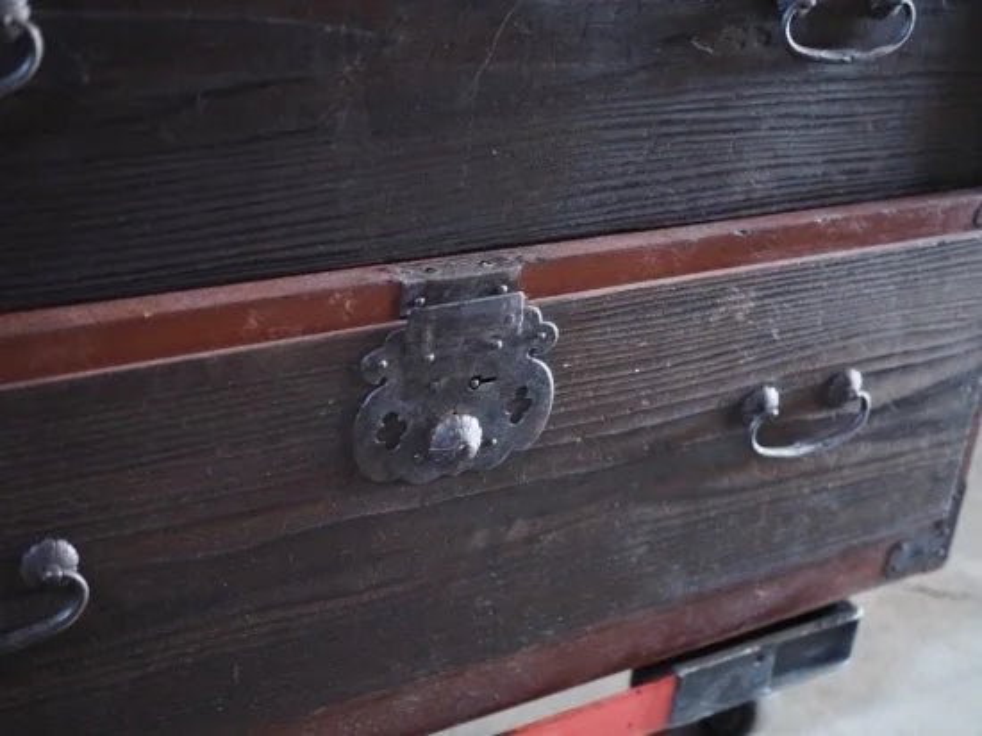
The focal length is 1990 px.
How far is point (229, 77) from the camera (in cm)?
107.6
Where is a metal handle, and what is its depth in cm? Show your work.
Pixel: (807, 447)
Edge pixels: (750, 431), (872, 401)
Apparent span = √((872 - 750)² + (431 - 401)²) = 126 px
Real span ≈ 8.6 cm
Depth = focal length × real span / apparent span = 1990 × 8.6 / 126 = 135.8 cm
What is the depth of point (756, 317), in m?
1.308
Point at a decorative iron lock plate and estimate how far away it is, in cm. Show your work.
Pixel: (456, 377)
Edge pixels: (395, 479), (516, 265)
Apparent span = √((516 - 395)² + (479 - 265)²) = 246 px
Real span ≈ 14.8 cm
Depth = focal length × real span / apparent span = 1990 × 14.8 / 246 = 119.7 cm
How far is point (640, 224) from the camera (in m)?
1.262
